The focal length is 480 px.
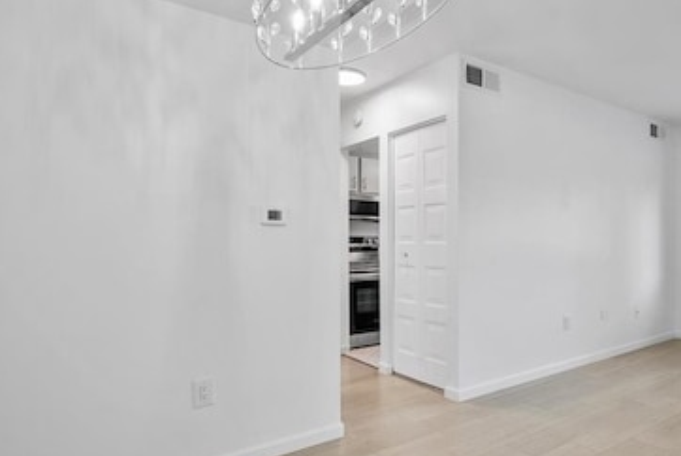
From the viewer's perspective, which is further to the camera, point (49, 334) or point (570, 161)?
point (570, 161)

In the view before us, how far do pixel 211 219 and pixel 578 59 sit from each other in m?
2.77

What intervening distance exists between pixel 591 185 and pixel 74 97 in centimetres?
392

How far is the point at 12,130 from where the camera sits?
2.33 meters

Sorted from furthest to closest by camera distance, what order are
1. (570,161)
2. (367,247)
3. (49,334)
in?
(367,247) > (570,161) > (49,334)

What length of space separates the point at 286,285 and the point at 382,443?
106 centimetres

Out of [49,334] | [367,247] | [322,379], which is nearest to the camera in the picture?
[49,334]

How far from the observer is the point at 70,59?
2433mm

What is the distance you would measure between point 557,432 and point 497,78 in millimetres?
2579

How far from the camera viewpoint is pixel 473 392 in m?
3.37

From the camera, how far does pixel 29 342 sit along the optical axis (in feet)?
7.62

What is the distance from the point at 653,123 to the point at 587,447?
399cm

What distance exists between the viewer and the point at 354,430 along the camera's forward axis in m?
2.96

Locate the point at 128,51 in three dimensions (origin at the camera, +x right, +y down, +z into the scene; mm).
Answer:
(-928, -811, 2533)

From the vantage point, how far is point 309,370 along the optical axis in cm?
286

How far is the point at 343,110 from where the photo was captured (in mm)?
4949

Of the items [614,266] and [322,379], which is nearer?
[322,379]

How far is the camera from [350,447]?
8.96 ft

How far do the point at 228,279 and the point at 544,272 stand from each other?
256cm

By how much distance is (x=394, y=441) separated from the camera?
2.74 meters

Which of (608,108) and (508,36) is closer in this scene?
(508,36)

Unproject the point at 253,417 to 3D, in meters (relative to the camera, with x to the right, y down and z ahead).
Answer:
(-0.43, 1.02, 2.71)

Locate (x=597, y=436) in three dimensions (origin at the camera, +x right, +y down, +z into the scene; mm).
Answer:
(1526, 1238, 2535)
